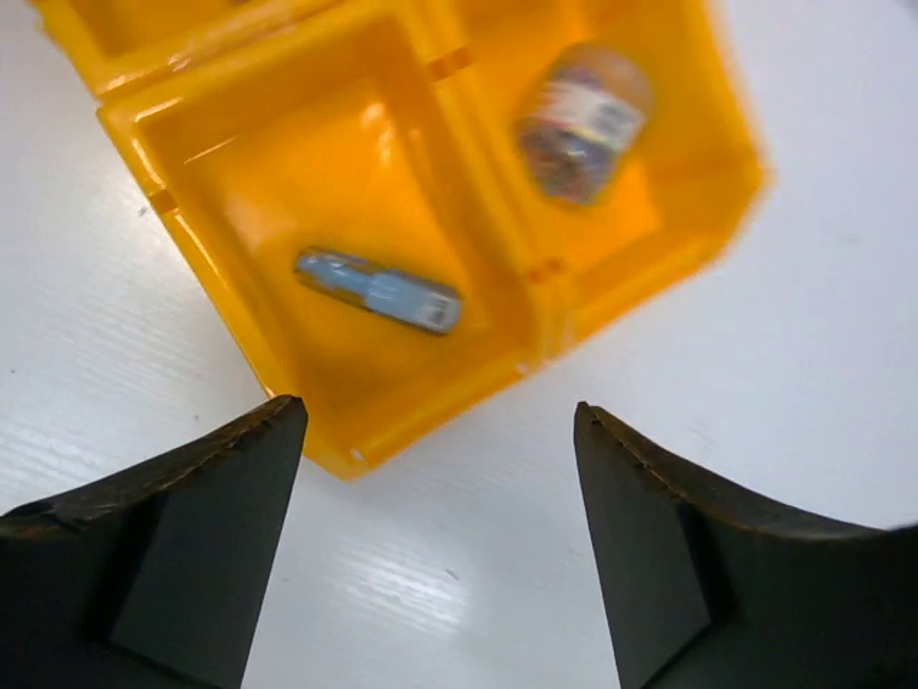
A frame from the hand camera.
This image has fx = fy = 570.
Ignoring sideways offset, the blue marker at pixel column 428, row 305 is ahead of the fingertips along the gripper's axis by 12 centimeters.
To be in line with the blue marker at pixel column 428, row 305, the fingertips should slide 1 centimeter to the left.
